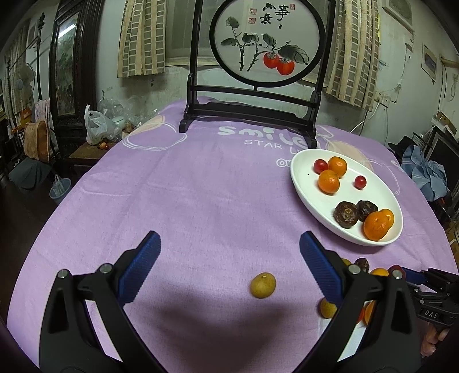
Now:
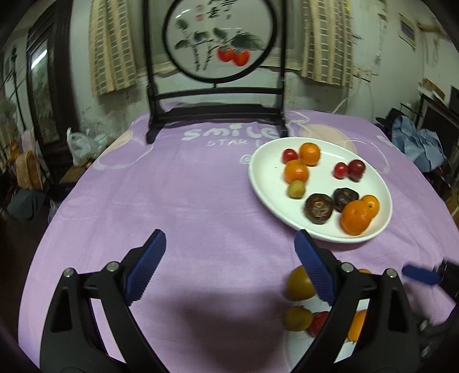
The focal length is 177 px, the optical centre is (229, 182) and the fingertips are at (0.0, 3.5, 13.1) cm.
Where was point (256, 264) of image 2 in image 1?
[297, 258]
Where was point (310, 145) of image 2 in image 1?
[339, 159]
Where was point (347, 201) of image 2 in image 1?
[369, 211]
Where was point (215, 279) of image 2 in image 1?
[261, 269]
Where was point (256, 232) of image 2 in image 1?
[295, 229]
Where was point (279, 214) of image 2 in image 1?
[319, 215]
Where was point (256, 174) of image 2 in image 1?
[297, 177]
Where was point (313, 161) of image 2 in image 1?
[341, 174]
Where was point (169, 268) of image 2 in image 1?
[215, 256]
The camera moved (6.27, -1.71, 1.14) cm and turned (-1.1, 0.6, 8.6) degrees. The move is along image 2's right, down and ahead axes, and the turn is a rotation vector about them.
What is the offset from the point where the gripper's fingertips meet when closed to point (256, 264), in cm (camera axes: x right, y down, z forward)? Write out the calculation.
Same point in image 1: (297, 258)
Lens distortion: too large to triangulate
Estimated depth ≈ 18.1 cm
Right of the camera ≈ 3.0 cm
Down from the camera ≈ 9.2 cm
Offset = (right, down, depth) − fingertips = (3.0, 9.2, 18.1) − (0.0, 3.5, 13.1) = (3.0, 5.7, 5.0) cm
Between the fingers? no
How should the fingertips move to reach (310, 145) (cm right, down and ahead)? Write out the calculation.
Same point in image 1: (339, 159)
Lens distortion: too large to triangulate
Estimated depth ≈ 30.5 cm
Right of the camera ≈ 15.4 cm
Down from the camera ≈ -6.9 cm
Offset = (right, down, depth) − fingertips = (15.4, -6.9, 30.5) − (0.0, 3.5, 13.1) = (15.4, -10.4, 17.4) cm
Between the fingers? no
